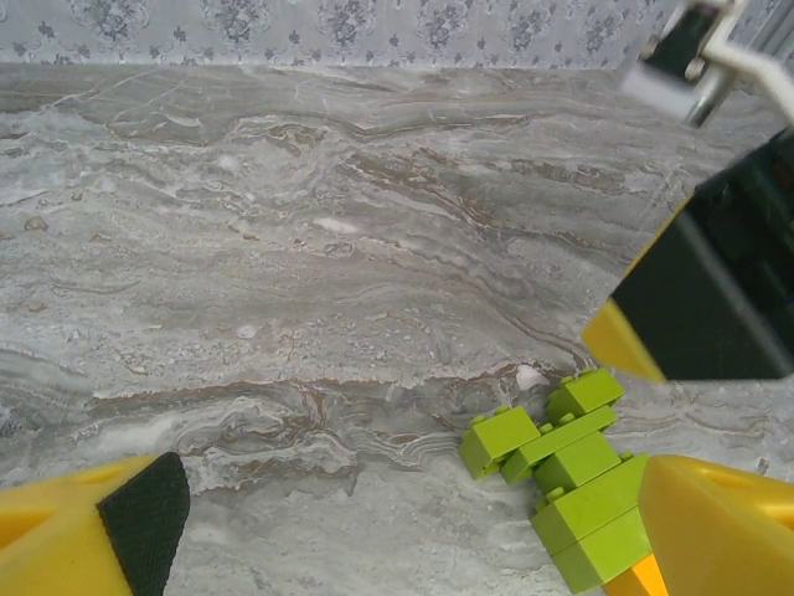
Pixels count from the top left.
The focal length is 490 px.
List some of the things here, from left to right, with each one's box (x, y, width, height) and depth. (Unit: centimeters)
- green toy block structure: [459, 406, 81, 73]; 24.4 cm
- green toy block structure: [501, 406, 116, 77]; 24.6 cm
- green toy block structure: [531, 454, 117, 101]; 22.7 cm
- green toy block structure: [532, 432, 90, 62]; 24.7 cm
- green toy block structure: [552, 507, 101, 87]; 21.6 cm

